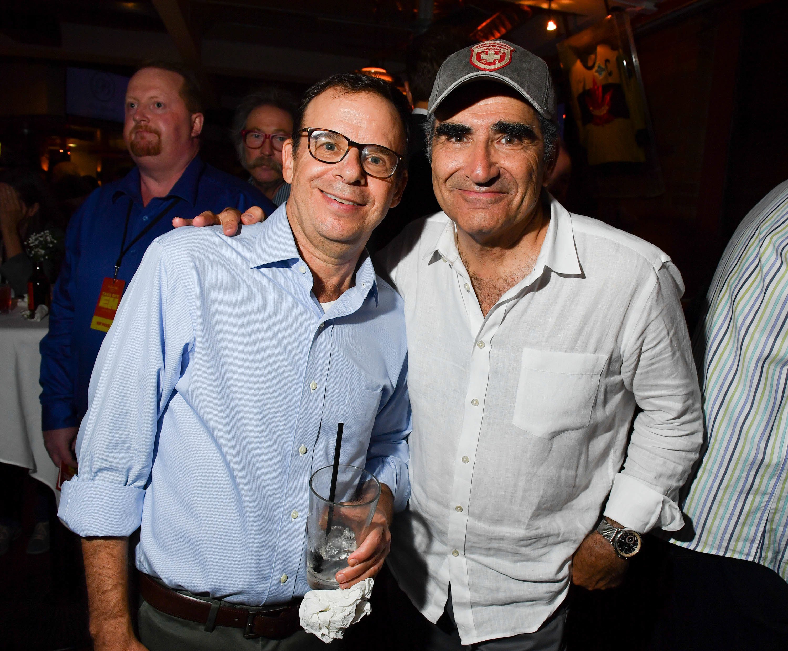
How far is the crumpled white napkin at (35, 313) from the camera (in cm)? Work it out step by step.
Edge pixels: (25, 318), (48, 307)
Real size ~ 14.4 cm
Size in pixels = sqrt((48 - 25)**2 + (318 - 307)**2) = 25 px
Focal length ~ 560 px
Depth = focal length * real size / size in pixels = 560 * 14.4 / 25 = 322.6 cm
